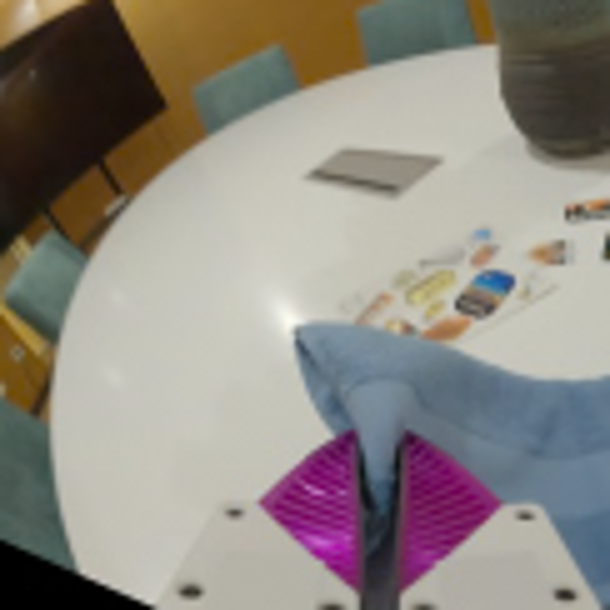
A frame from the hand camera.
<question>depth of point (x=87, y=132)
Answer in cm.</question>
<answer>241.9 centimetres.</answer>
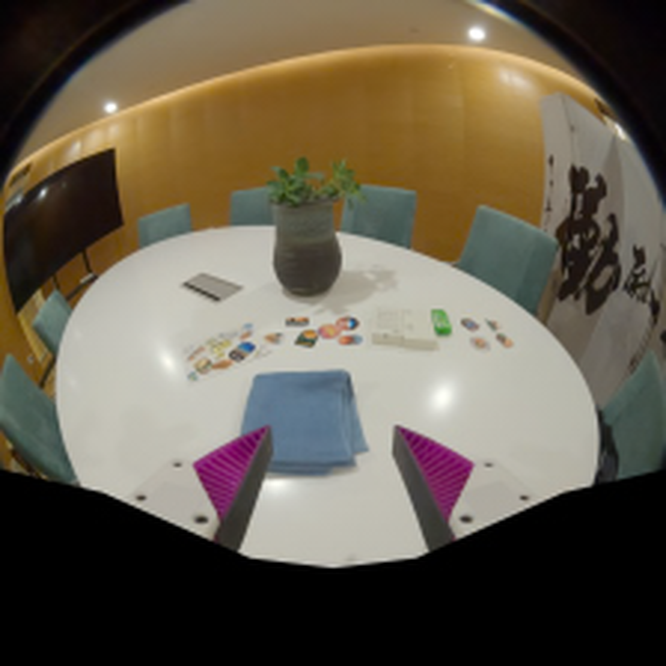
<question>depth of point (x=159, y=266)
Answer in cm.</question>
<answer>113.6 centimetres.</answer>
